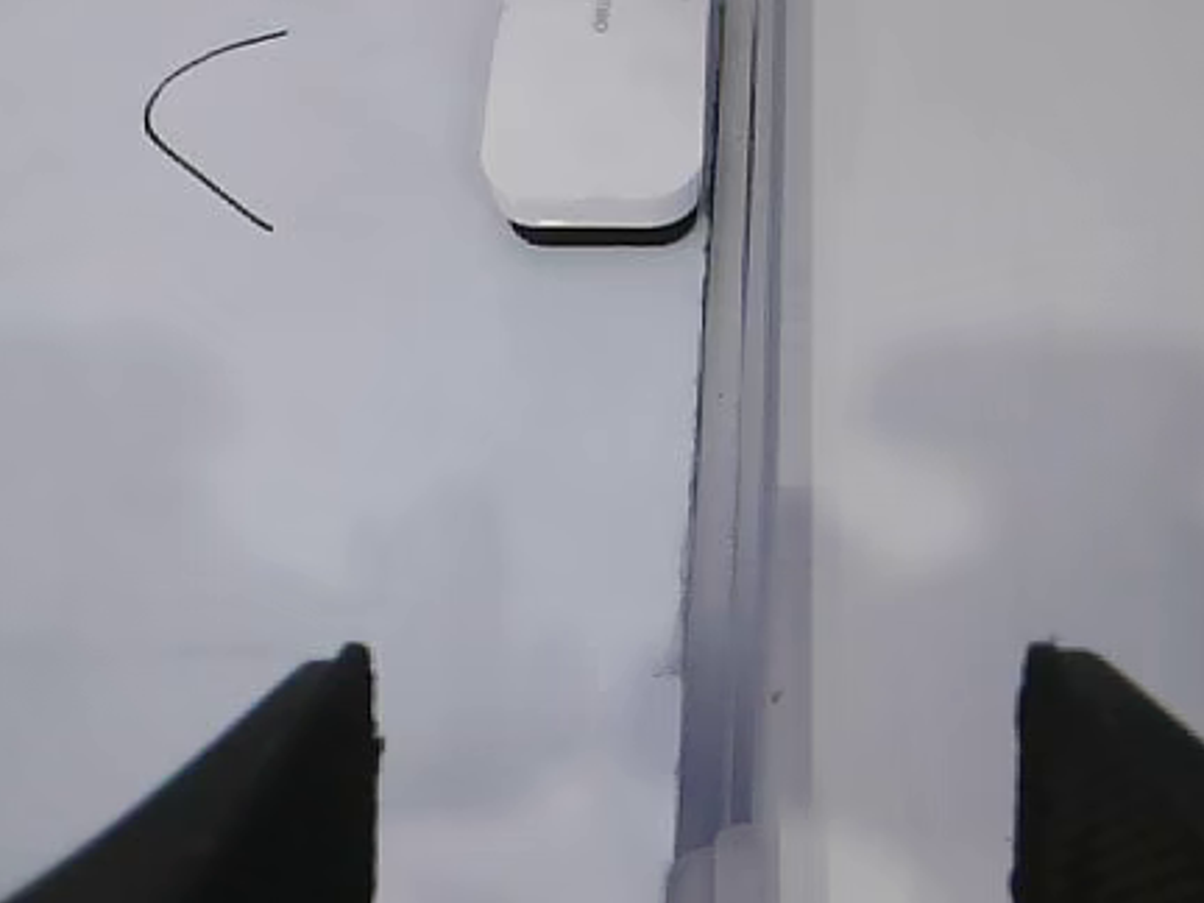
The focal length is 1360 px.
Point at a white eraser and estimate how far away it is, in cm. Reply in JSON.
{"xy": [595, 151], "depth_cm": 38.2}
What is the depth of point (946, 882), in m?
0.302
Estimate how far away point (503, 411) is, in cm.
36.6
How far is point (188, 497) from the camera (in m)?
0.356
